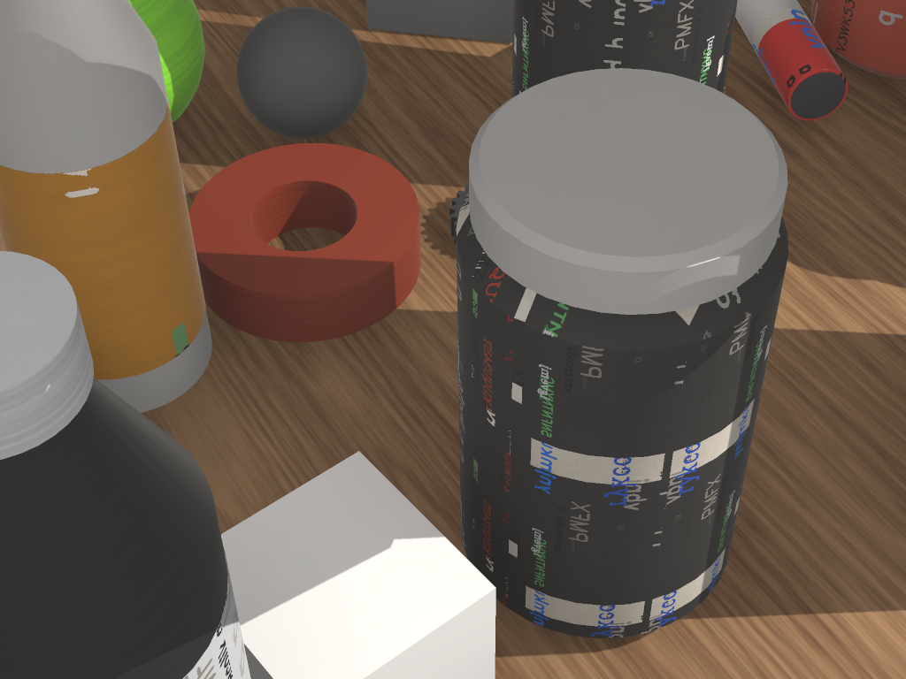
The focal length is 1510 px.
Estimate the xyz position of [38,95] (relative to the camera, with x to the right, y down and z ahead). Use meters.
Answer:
(-0.095, -0.056, 0.345)

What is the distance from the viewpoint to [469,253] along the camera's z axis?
30.7 cm

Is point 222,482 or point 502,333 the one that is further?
point 222,482

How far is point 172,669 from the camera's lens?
24.4cm

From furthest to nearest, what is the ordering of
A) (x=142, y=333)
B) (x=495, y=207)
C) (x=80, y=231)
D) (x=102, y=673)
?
1. (x=142, y=333)
2. (x=80, y=231)
3. (x=495, y=207)
4. (x=102, y=673)

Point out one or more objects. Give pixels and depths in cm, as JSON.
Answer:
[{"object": "jar", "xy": [613, 343], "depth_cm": 28.9}]

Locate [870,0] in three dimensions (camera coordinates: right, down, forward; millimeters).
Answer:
(139, -113, 503)

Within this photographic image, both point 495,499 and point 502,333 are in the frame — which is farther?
point 495,499

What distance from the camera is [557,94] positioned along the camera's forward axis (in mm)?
313

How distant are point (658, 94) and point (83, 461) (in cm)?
14.9

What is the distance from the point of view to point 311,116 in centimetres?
48.2

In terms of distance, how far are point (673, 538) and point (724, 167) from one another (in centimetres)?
8.8

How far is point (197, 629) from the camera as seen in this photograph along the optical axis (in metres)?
0.246

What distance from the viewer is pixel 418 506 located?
15.61 inches

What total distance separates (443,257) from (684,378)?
0.176 meters

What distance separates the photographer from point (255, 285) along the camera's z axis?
429mm

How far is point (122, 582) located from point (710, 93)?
0.523 ft

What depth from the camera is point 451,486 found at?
40.1cm
